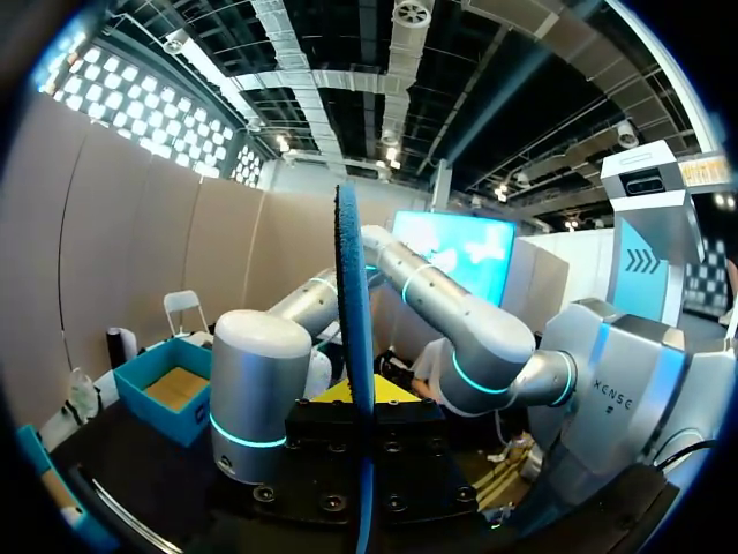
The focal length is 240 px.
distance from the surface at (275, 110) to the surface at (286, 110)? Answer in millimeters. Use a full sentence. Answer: A straight line from the surface at (275, 110) to the surface at (286, 110) would be 316 millimeters long.
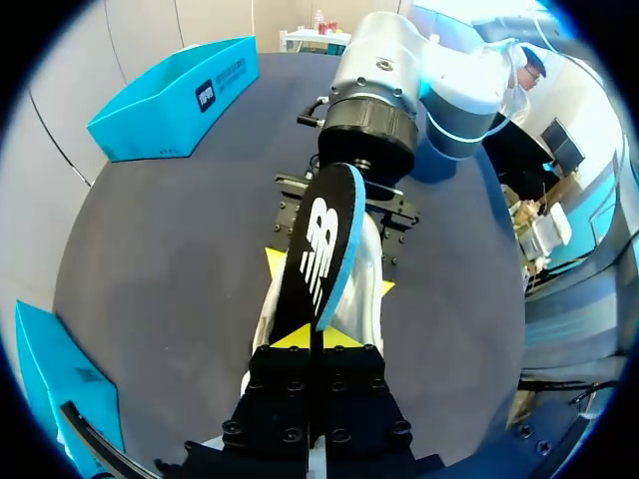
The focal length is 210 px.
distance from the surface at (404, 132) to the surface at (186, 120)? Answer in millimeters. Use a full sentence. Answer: A straight line from the surface at (404, 132) to the surface at (186, 120) would be 345 millimeters long.
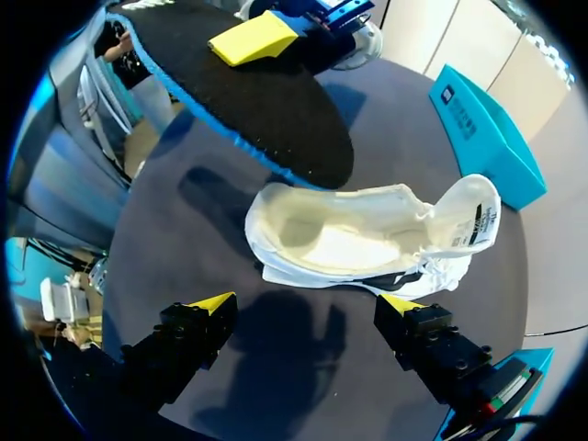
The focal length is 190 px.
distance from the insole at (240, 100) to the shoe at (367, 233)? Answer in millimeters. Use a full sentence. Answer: A straight line from the insole at (240, 100) to the shoe at (367, 233) would be 187 millimeters long.
